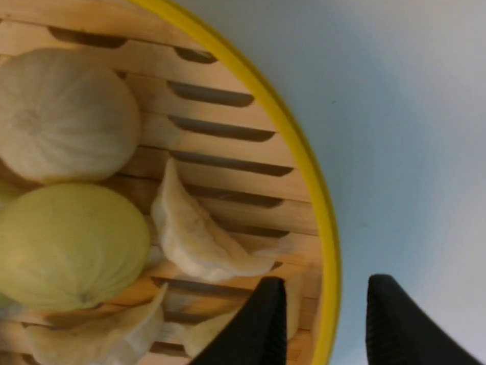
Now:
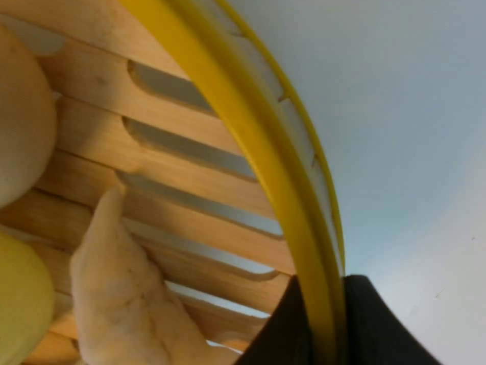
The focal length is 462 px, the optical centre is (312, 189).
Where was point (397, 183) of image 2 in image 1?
out of view
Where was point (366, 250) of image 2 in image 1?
[480, 235]
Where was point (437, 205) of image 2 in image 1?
out of view
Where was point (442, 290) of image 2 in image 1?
out of view
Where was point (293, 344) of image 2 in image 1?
on the gripper
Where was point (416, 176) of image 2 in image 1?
out of view
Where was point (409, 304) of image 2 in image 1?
out of view
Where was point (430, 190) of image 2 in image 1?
out of view
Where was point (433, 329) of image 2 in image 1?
out of view
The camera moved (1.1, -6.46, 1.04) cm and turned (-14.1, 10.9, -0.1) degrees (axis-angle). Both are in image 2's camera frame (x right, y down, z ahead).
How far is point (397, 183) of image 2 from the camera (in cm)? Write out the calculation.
Same point in image 1: out of view, so can't triangulate
Estimated depth: about 21.5 cm
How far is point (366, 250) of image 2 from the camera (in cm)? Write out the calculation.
Same point in image 1: (480, 235)
Lens distortion: small
Without the rotation = (480, 235) rotated by (14.1, -10.9, 0.1) degrees = (386, 121)
Parallax in y = 121 - 250 = -129 px
Pixels from centre = 121 - 189 = -68 px
Depth = (focal length * move down - pixels from centre * move ahead) / parallax = (462 * (-6.46) - (-68) * 1.04) / (-129) = (-2984.52 - (-70.72)) / (-129) = -2913.8 / (-129) = 22.6 cm
